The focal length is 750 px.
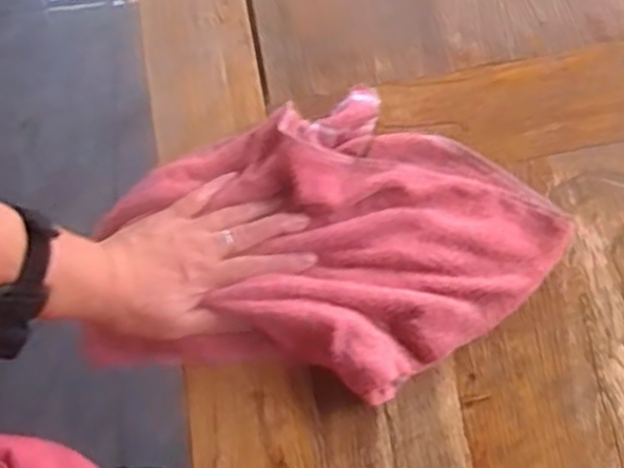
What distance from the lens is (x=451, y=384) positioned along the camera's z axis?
62.7cm

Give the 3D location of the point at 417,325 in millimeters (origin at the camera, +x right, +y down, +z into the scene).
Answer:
(90, 77, 629)

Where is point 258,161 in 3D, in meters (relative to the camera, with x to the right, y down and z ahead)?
(-0.047, -0.066, 0.688)

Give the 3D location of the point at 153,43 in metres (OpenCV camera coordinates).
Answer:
(-0.155, -0.189, 0.759)

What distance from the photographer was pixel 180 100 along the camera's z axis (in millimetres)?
740

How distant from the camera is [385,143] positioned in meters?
0.683

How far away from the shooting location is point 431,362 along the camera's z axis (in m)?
0.631

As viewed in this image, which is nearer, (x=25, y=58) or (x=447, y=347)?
(x=447, y=347)

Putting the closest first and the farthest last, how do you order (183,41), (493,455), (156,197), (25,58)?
(493,455) < (156,197) < (183,41) < (25,58)

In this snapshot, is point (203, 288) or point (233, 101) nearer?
point (203, 288)

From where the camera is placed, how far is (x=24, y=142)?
5.367ft

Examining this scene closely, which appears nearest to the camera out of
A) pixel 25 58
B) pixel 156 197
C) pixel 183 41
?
pixel 156 197

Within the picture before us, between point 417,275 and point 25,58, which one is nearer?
point 417,275

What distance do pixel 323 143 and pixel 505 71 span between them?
7.89 inches

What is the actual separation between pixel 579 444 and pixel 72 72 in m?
1.466

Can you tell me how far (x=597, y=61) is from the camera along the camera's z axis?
0.716 meters

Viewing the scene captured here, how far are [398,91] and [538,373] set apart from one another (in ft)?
0.983

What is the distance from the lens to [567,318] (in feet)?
2.104

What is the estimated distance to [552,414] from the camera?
617mm

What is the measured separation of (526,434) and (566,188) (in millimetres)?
227

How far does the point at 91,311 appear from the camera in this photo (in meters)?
0.601

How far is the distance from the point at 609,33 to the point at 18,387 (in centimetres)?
123.3

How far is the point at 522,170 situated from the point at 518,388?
0.202m
